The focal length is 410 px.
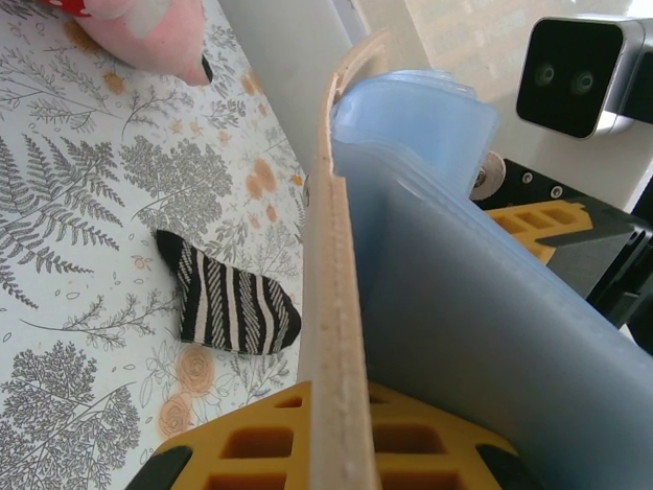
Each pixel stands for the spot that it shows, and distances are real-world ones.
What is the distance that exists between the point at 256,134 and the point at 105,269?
0.32 metres

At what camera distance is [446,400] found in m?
0.07

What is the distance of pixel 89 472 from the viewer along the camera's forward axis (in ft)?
0.75

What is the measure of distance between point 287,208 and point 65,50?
11.80 inches

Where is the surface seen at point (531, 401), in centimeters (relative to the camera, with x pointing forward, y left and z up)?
(6.1, -3.0, -2.3)

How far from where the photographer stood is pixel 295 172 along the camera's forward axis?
61.4cm

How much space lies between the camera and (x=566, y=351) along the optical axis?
0.06 meters

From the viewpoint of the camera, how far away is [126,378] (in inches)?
10.48

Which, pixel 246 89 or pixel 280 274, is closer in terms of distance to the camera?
pixel 280 274

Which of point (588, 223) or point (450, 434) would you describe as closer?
point (450, 434)

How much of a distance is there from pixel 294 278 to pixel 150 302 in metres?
0.22

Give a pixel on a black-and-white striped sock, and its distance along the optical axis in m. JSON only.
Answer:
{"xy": [230, 299], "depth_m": 0.368}

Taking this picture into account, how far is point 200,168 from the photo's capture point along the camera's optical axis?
16.27 inches

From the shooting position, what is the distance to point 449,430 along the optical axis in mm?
66

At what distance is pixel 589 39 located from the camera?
0.15 meters

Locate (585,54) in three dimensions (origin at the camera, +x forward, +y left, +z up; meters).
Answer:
(0.154, -0.097, 0.071)

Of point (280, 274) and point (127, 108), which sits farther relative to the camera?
point (280, 274)
